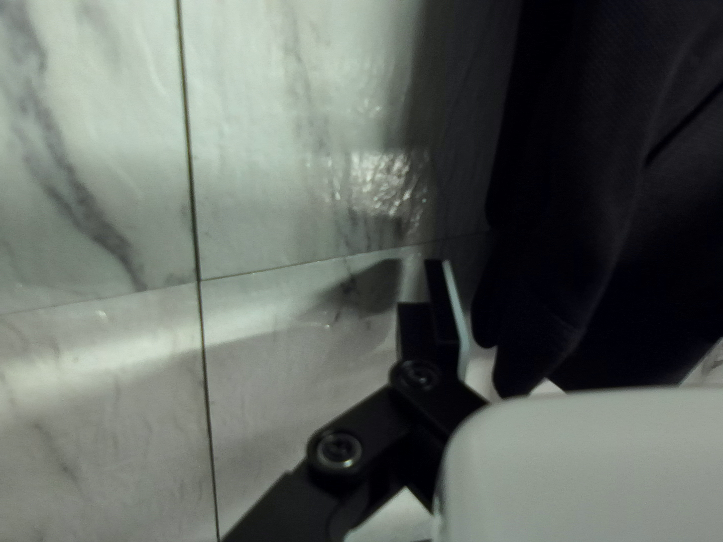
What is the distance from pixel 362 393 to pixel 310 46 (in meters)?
0.11

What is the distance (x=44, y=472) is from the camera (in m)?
0.14

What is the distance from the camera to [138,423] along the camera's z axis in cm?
14.1

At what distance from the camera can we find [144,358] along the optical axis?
5.17 inches

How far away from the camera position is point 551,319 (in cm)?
13.7

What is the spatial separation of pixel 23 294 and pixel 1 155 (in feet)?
0.10

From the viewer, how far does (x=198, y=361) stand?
0.457ft

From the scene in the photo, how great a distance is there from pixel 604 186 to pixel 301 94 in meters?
0.07

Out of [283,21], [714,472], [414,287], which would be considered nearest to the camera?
[714,472]

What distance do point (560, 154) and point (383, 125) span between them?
42 mm

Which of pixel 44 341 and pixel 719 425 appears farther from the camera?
pixel 44 341

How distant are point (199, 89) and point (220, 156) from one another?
15 mm

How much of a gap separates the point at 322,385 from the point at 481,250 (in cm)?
6.6

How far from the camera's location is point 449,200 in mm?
151

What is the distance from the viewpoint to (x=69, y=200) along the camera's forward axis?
0.343 feet

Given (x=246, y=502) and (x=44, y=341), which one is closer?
(x=44, y=341)

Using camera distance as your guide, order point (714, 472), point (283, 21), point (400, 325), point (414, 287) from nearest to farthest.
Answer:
point (714, 472) < point (283, 21) < point (400, 325) < point (414, 287)

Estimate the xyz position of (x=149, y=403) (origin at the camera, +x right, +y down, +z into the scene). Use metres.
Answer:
(-0.055, 0.035, 0.139)

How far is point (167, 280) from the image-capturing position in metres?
0.12

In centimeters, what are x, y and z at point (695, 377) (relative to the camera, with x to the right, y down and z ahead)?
(20.7, 6.6, 32.3)

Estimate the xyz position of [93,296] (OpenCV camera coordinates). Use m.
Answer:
(-0.059, 0.006, 0.117)

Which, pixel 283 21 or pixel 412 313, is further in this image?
pixel 412 313

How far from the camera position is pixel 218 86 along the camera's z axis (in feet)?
0.35
